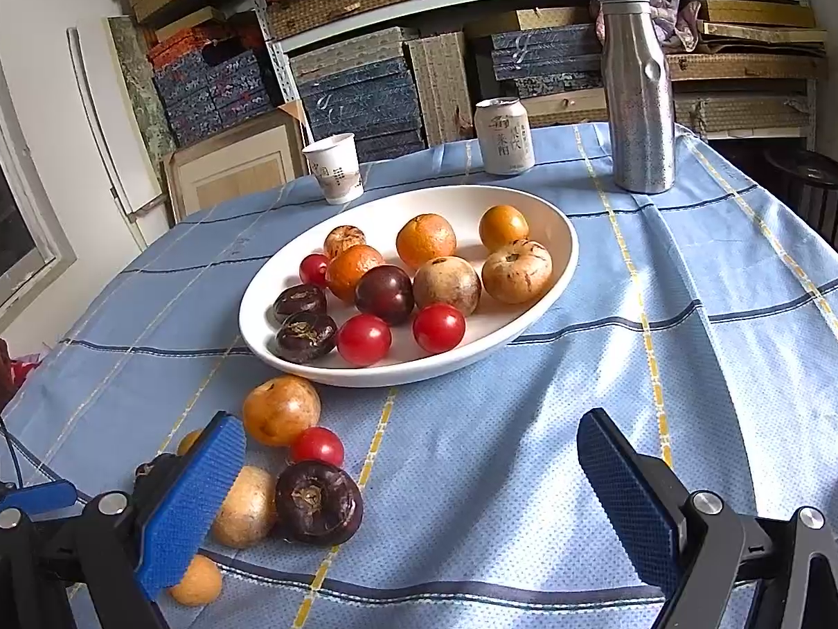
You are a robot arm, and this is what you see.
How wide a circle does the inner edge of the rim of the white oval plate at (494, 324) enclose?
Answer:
around 9.8 inches
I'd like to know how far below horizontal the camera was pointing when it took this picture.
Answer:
around 35°
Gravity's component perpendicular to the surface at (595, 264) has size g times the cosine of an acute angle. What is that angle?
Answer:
around 0°
